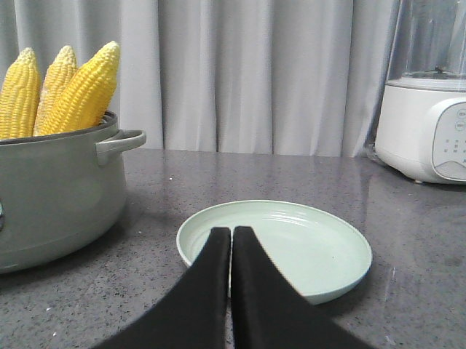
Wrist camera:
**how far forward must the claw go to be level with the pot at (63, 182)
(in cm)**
20.8 cm.

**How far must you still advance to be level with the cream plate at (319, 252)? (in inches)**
8.8 in.

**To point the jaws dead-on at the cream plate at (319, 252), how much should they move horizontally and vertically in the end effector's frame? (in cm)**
9.4 cm to the right, then 15.8 cm down.

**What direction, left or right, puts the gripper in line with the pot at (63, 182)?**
Left.

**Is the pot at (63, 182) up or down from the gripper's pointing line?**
Down.

